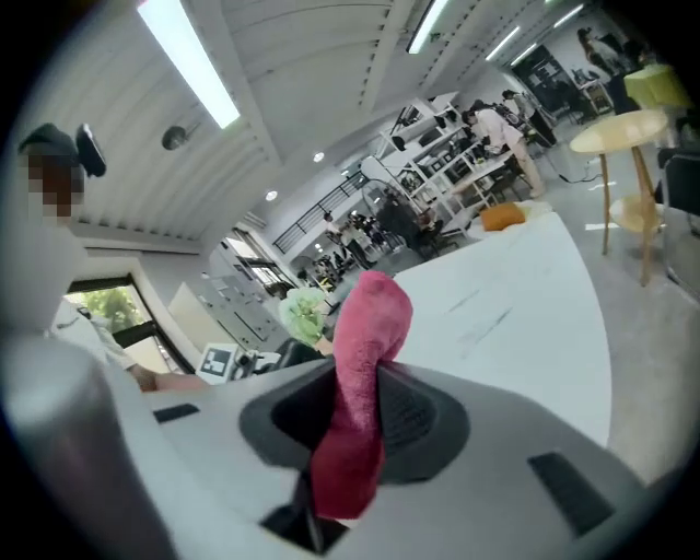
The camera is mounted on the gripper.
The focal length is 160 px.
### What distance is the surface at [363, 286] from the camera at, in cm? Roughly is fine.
11

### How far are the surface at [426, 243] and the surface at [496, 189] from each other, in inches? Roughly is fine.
51

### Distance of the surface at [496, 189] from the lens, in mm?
1728

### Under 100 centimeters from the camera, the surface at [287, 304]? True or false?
True.

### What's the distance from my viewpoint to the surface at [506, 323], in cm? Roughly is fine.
22

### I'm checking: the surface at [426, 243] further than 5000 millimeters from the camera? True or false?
False.

